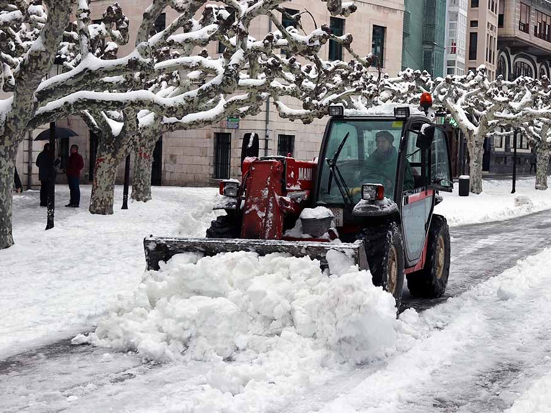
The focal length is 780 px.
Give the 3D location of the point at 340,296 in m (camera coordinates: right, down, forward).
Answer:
(0.52, 0.71, 6.22)

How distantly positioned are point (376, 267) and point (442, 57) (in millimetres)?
46880

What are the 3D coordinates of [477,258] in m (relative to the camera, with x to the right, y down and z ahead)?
(3.40, 0.88, 13.24)

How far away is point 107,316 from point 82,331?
0.33 m

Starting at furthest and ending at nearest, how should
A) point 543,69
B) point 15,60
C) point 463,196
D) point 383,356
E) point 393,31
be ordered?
point 543,69 > point 393,31 > point 463,196 > point 15,60 > point 383,356

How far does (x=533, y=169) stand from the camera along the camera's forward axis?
68.9 metres

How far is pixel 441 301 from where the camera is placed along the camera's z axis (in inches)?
357

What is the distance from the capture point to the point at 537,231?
18374 millimetres

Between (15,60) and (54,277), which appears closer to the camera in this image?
(54,277)

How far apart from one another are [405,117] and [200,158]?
93.6ft

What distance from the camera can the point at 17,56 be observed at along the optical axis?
16.8 m

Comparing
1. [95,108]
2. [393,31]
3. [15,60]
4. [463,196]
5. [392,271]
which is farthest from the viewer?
[393,31]

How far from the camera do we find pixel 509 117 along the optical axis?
1351 inches

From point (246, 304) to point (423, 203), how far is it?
129 inches

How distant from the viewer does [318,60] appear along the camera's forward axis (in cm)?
1859

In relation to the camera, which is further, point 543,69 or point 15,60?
point 543,69

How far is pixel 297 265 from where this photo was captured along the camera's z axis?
6709 millimetres

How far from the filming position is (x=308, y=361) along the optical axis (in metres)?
5.91

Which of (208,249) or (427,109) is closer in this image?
(208,249)

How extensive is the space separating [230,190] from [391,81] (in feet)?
88.8

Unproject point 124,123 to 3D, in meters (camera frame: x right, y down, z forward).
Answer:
(-3.47, -1.91, 18.01)

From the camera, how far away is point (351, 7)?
13.8m

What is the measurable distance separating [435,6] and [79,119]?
78.7 feet
